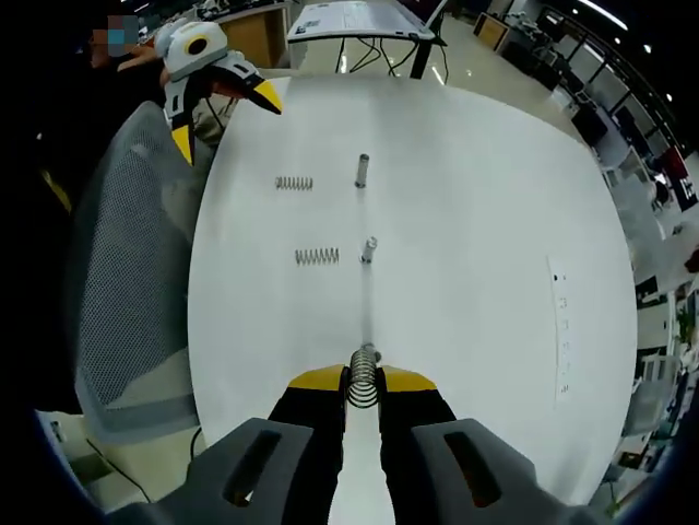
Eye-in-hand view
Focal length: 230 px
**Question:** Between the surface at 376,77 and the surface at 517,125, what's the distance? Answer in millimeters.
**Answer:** 375 millimeters

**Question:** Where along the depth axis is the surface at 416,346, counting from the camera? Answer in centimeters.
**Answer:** 26.1 centimeters

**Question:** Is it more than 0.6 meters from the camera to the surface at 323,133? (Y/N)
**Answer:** N

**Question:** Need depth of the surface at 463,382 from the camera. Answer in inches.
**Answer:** 10.0 inches

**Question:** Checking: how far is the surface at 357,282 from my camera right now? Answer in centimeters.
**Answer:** 27.4 centimeters

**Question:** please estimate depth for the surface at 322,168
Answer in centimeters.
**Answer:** 31.1 centimeters

